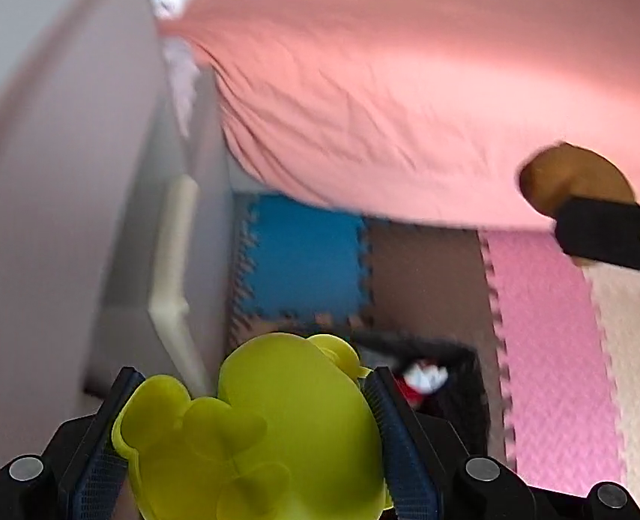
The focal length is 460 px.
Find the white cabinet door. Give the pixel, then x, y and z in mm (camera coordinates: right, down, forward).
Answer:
(139, 332), at (-198, 80, 479)

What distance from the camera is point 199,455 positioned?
0.272ft

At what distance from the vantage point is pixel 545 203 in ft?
0.441

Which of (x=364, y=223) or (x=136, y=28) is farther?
(x=364, y=223)

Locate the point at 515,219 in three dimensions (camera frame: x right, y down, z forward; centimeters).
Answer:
(44.5, -9.3, 97.7)

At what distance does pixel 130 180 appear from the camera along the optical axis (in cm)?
34.5

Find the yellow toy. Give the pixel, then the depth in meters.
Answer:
(255, 464), 0.084 meters

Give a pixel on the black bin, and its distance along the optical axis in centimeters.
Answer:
[457, 390], 63.8 centimeters

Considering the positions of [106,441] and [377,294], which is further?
[377,294]

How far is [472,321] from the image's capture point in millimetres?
910

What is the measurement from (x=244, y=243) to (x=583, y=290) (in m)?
0.799

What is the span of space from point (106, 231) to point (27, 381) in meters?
0.139

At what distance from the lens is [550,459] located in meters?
0.745

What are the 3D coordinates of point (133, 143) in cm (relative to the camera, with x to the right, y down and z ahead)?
(-14.9, -9.7, 34.6)

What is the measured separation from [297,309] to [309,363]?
0.827 meters

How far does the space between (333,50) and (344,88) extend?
0.225 feet

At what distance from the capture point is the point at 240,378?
96 millimetres

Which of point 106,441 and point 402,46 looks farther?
point 402,46

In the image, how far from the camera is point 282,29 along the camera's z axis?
27.62 inches

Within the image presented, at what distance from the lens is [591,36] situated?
32.42 inches
